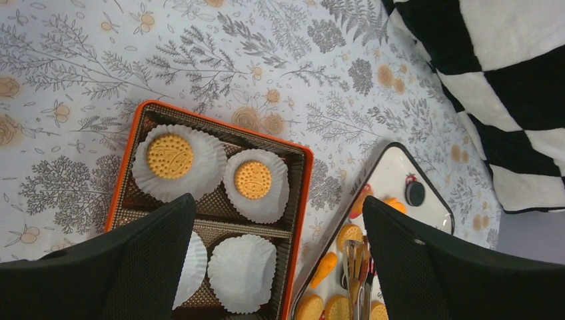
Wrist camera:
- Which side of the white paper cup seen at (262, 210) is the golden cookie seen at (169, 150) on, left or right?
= left
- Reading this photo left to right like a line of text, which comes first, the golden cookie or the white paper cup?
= the golden cookie
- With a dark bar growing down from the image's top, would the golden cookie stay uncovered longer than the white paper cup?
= no
